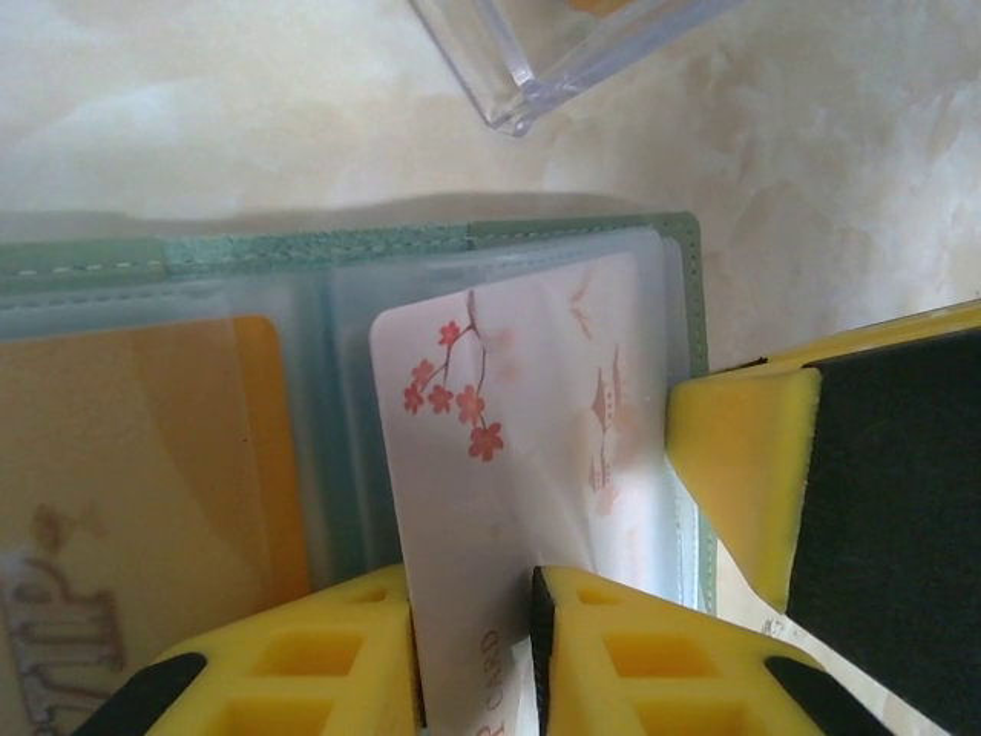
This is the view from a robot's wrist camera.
(1) To blur out the orange credit card located at x=140, y=462 for privacy, which half of the image should I blur, right or left?
a: left
b: right
Solution: a
(2) Would you disagree or agree with calling it a mistake to say the orange credit card located at x=140, y=462 is right of the gripper from the camera's view?
a: agree
b: disagree
Solution: a
